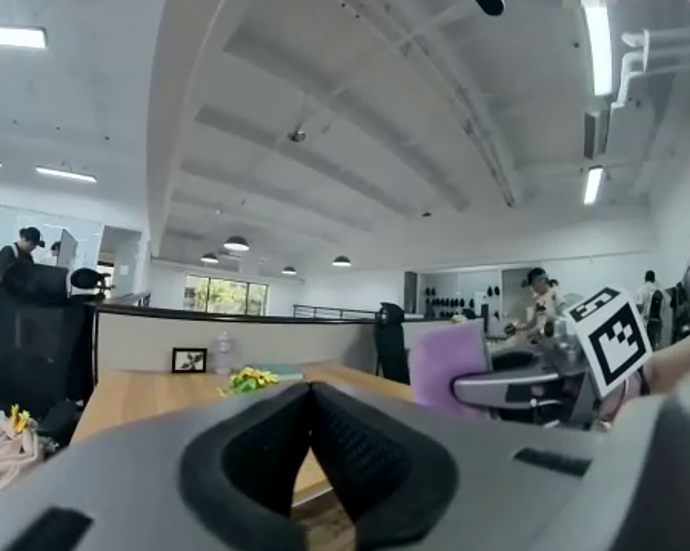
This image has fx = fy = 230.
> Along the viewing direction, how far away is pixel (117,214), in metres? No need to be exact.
About 3.38 metres
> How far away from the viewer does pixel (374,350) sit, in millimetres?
About 1808 millimetres
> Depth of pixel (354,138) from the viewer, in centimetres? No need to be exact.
About 335 centimetres
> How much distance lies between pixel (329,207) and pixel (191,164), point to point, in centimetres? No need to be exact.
About 330 centimetres
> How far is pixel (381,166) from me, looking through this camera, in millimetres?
About 4079 millimetres
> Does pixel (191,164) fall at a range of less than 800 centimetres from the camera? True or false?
True
